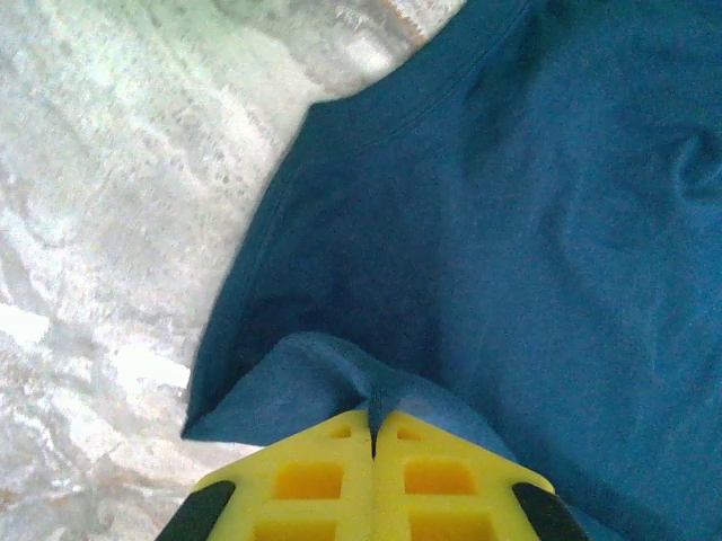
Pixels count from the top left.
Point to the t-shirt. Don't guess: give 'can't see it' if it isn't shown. (508, 225)
